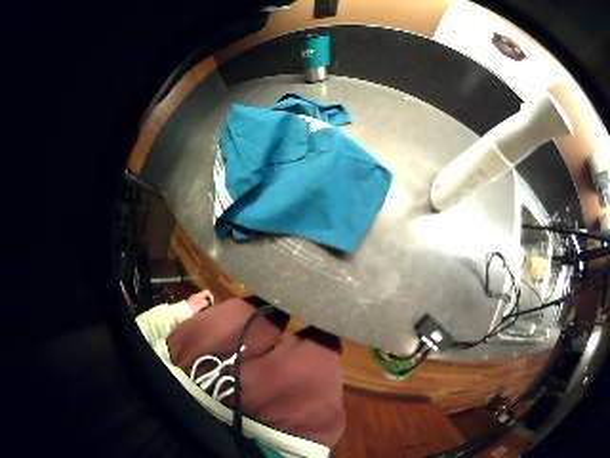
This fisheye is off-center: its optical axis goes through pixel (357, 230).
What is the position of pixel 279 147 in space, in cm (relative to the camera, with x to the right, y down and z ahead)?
(-14.8, -15.7, 24.4)

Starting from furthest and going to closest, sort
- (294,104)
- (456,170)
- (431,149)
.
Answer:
(431,149)
(294,104)
(456,170)

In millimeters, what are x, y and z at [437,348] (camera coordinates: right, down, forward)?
(145, 214, 206)

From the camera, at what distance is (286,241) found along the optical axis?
0.804 ft

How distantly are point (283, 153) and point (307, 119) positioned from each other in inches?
3.40

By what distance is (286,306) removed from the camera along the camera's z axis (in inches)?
8.77

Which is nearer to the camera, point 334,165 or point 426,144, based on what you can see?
point 334,165

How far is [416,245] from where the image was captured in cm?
26.1

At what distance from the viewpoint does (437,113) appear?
342 mm

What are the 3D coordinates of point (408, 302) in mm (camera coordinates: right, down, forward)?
(87, 122, 240)

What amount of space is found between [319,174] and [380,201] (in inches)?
4.29

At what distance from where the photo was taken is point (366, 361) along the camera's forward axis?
0.931 metres

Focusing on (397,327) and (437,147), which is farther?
(437,147)

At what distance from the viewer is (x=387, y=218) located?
0.267m

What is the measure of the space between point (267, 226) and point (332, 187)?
125 millimetres

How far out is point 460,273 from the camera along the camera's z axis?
25.6cm

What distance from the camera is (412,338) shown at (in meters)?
0.226

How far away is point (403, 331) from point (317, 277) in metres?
0.175

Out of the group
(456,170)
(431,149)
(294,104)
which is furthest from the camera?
(431,149)

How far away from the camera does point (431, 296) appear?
0.244m

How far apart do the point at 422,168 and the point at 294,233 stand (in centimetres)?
28.0

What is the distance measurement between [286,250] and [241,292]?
1084 millimetres
